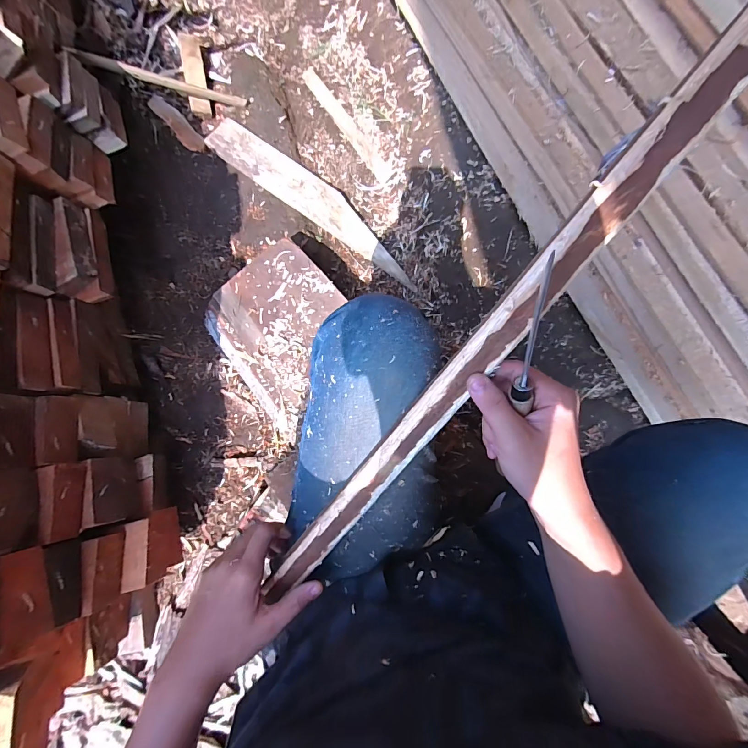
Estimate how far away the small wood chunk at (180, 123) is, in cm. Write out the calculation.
Opposite edges: (152, 95), (203, 152)
Actual span ≈ 23.4 cm
Apparent span = √((203 − 152)² + (152 − 95)²) = 76 px
Focal length ≈ 360 px
Depth = focal length × actual span / apparent span = 360 × 23.4 / 76 = 110.8 cm
